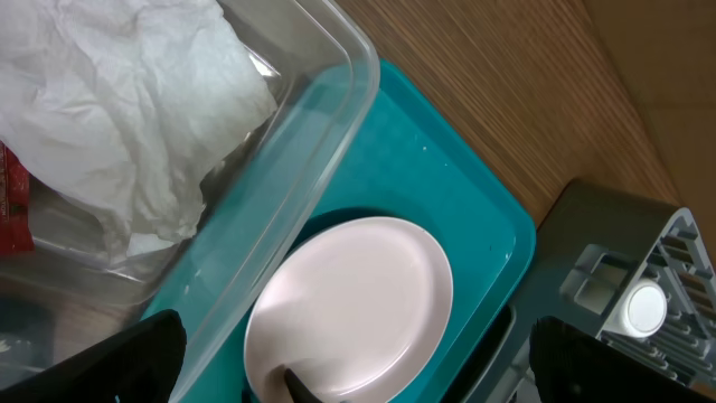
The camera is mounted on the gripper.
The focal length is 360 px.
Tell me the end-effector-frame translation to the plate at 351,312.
0.6 centimetres to the left, 14.7 centimetres down and 16.4 centimetres forward.

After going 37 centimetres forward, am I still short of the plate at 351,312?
Nope.

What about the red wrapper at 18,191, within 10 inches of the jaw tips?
Yep.

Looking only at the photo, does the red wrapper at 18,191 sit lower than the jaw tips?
Nope.

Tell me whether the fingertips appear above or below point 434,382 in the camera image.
Above.

